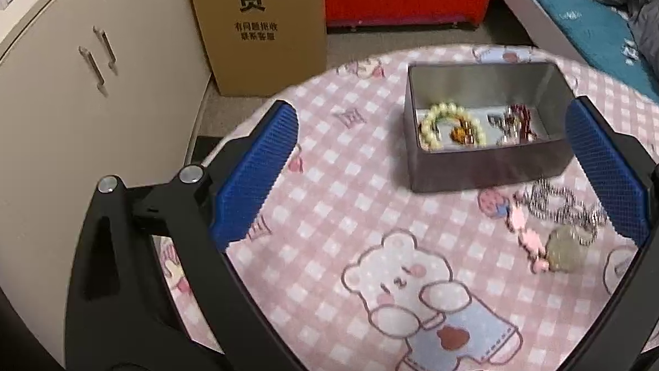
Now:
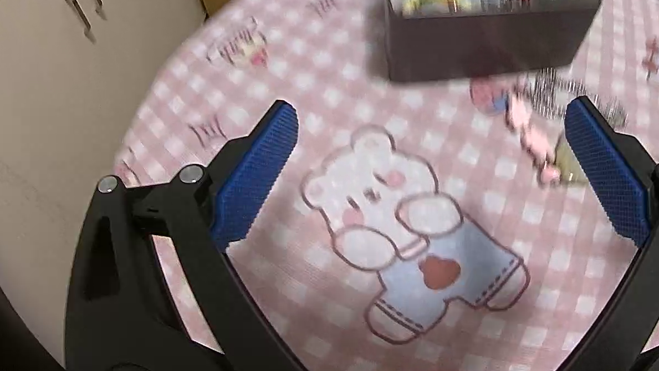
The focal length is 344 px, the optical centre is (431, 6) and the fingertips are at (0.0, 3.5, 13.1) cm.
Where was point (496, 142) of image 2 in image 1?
[498, 241]
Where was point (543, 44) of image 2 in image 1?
[539, 158]
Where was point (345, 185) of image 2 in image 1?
[378, 275]
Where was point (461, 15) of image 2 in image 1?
[474, 147]
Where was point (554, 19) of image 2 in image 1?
[549, 144]
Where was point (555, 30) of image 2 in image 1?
[550, 153]
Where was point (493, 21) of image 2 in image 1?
[500, 152]
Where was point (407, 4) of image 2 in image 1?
[425, 121]
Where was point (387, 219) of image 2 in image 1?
[412, 300]
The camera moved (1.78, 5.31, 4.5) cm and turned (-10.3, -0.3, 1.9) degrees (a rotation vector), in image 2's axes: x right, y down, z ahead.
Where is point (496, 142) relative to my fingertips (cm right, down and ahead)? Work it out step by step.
Same point in image 1: (498, 241)
Lens distortion: too large to triangulate
Depth ≈ 20.2 cm
Right of the camera ≈ 4.1 cm
Down from the camera ≈ 8.6 cm
From the fingertips = (right, down, depth) - fingertips = (4.1, 8.6, 20.2) - (0.0, 3.5, 13.1) = (4.1, 5.1, 7.1) cm
Would closing now pinch that exact spot? no
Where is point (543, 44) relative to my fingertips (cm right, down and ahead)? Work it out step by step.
Same point in image 1: (539, 158)
Lens distortion: too large to triangulate
Depth ≈ 22.4 cm
Right of the camera ≈ 7.6 cm
Down from the camera ≈ 2.6 cm
From the fingertips = (right, down, depth) - fingertips = (7.6, 2.6, 22.4) - (0.0, 3.5, 13.1) = (7.6, -0.9, 9.3) cm
Would closing now pinch that exact spot? no
